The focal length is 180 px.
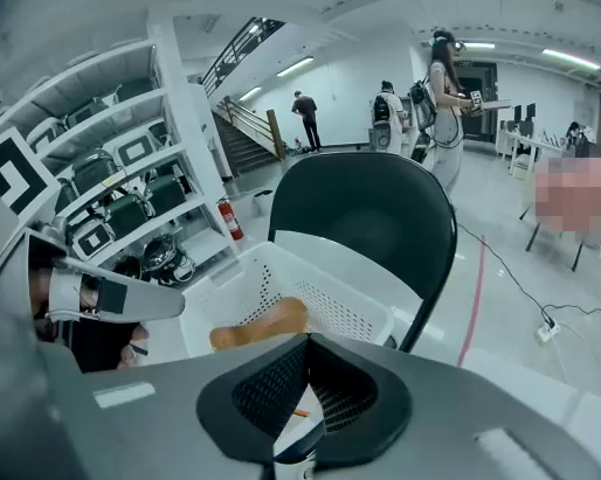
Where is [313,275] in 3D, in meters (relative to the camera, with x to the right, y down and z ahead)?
(0.025, 0.067, 0.332)

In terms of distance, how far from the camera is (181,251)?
1.38 meters

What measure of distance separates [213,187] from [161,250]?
0.76 metres

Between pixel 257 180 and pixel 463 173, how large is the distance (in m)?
3.60

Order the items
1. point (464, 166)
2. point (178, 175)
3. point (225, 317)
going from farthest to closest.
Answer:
point (464, 166) > point (178, 175) > point (225, 317)

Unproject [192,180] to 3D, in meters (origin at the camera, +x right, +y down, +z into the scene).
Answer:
(-1.064, -0.590, 1.562)

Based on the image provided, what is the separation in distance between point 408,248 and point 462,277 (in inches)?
40.43

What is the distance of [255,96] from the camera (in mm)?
4958

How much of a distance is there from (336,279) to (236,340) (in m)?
0.31

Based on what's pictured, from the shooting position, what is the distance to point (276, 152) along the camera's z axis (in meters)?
4.28

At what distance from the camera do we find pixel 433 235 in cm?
21.0

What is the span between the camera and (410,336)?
232 mm

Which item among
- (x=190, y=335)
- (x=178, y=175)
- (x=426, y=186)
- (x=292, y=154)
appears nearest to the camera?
(x=426, y=186)

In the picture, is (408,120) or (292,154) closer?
(408,120)

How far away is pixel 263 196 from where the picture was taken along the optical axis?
206.2 cm

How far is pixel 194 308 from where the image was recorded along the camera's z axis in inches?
13.90

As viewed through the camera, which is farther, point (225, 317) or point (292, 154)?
point (292, 154)

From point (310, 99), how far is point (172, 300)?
456.5cm

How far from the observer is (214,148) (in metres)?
3.23

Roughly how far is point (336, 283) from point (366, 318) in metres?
0.08

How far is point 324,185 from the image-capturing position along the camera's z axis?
363 millimetres

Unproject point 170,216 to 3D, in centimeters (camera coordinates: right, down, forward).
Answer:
(-95.6, -17.7, 114.1)

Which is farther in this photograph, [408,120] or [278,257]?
[408,120]
